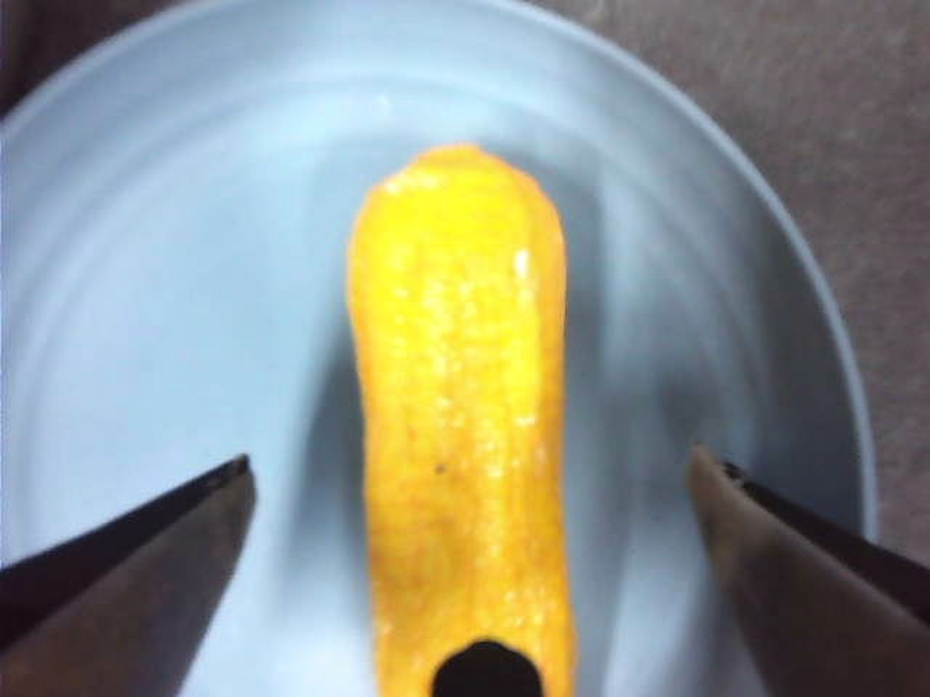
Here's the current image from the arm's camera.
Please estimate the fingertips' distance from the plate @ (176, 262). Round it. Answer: About 9 cm straight-line.
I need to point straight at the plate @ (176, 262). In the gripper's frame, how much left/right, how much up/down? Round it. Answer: It's 7 cm to the left and 4 cm up in the gripper's frame.
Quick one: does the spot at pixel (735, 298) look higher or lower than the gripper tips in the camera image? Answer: In the camera image, the spot at pixel (735, 298) appears higher than the gripper tips.
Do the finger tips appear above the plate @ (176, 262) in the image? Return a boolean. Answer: False.
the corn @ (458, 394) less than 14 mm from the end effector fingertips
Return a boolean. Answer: False
